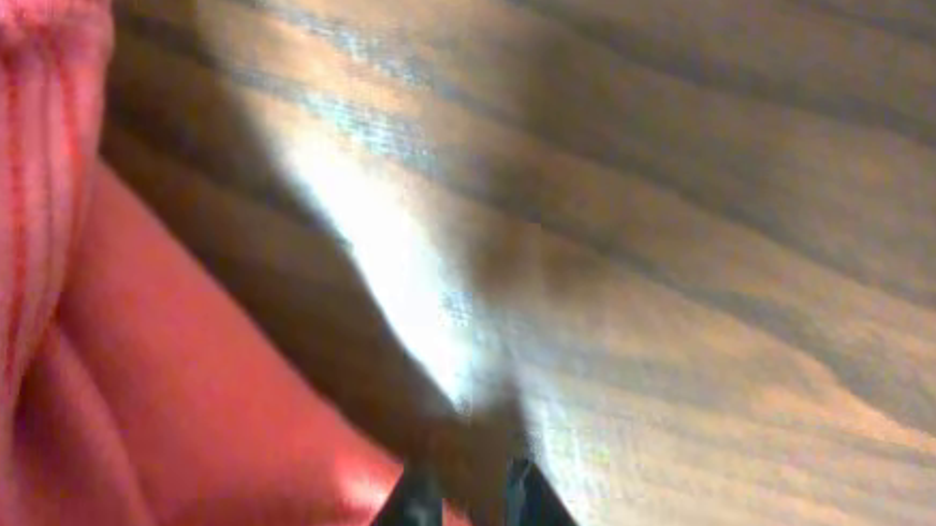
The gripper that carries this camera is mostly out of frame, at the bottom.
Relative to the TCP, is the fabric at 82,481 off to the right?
No.
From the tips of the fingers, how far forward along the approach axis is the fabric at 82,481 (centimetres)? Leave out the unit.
1.9
